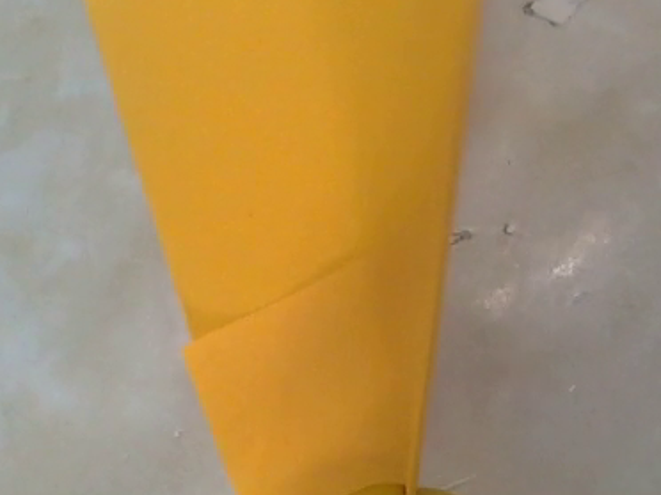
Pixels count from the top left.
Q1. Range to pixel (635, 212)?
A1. Roughly 4.7 inches

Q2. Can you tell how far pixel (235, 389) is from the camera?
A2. Roughly 4.8 inches

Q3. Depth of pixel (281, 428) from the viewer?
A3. Roughly 4.7 inches

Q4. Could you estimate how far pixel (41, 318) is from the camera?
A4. Roughly 5.1 inches

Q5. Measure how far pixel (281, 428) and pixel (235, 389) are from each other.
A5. Roughly 0.4 inches

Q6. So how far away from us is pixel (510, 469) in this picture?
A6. Roughly 4.5 inches

